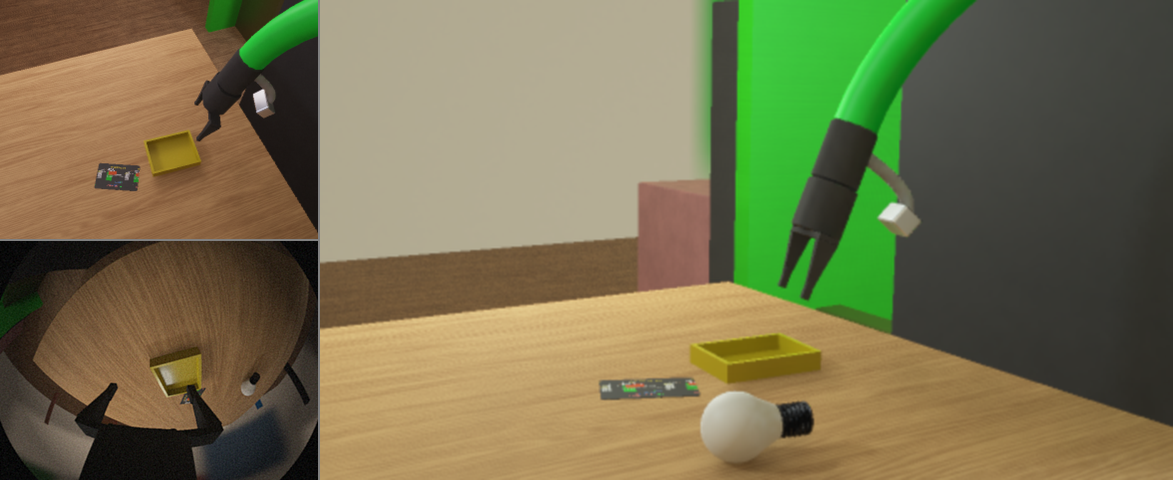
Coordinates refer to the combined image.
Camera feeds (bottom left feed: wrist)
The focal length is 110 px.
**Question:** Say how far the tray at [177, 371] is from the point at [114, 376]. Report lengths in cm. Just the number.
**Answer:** 12.1

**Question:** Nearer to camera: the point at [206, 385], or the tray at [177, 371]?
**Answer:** tray at [177, 371]

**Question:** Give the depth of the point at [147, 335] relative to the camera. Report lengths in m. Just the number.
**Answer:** 0.137

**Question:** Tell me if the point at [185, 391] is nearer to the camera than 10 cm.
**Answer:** No.

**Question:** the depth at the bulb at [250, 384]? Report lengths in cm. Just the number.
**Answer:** 20.6

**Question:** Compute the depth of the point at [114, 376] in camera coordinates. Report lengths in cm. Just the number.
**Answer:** 19.2

